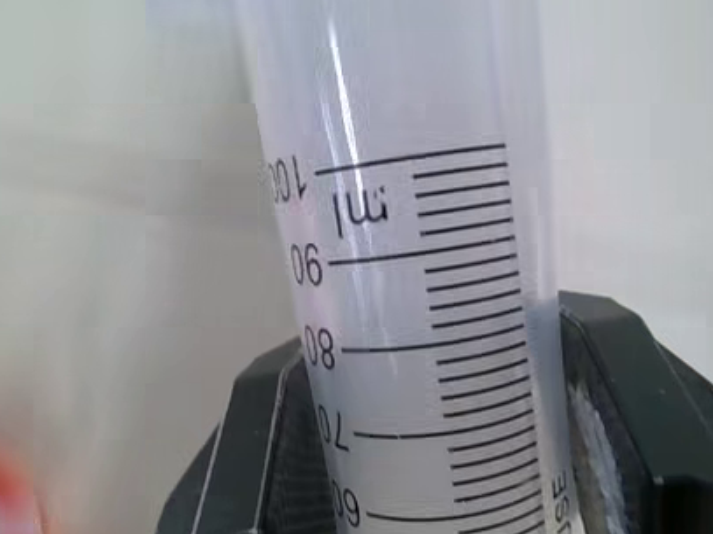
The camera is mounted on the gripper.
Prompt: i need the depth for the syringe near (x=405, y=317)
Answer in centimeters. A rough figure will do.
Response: About 7 centimeters

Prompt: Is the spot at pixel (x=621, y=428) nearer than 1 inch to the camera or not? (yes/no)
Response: No

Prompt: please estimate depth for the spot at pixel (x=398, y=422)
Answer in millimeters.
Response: About 77 millimeters

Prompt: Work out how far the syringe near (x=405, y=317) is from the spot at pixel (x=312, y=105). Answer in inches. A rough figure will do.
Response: About 1 inch

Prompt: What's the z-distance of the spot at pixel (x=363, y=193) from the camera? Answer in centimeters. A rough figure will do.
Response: About 8 centimeters

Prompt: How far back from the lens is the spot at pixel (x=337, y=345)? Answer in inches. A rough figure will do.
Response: About 3 inches

